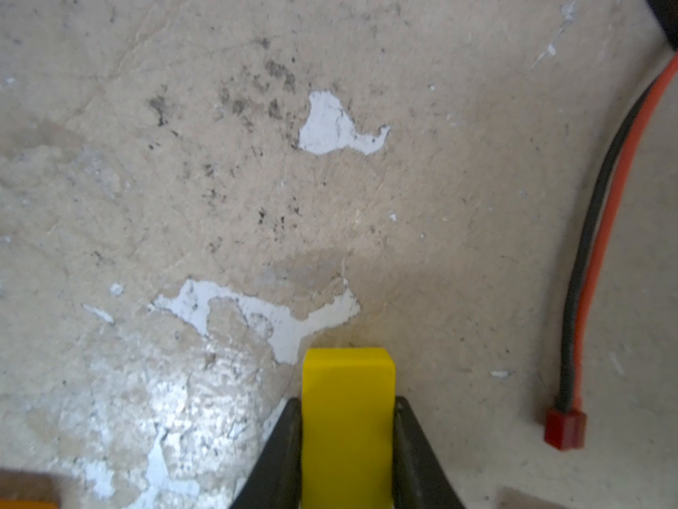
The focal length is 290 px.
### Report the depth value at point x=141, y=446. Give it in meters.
0.098 meters

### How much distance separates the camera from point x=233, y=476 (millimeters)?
99 millimeters

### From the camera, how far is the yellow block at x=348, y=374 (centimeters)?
8.5 centimeters

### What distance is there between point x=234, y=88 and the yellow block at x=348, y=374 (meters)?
0.097 meters

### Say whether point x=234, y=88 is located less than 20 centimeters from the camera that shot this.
yes

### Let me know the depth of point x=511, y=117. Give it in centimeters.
10.3 centimeters

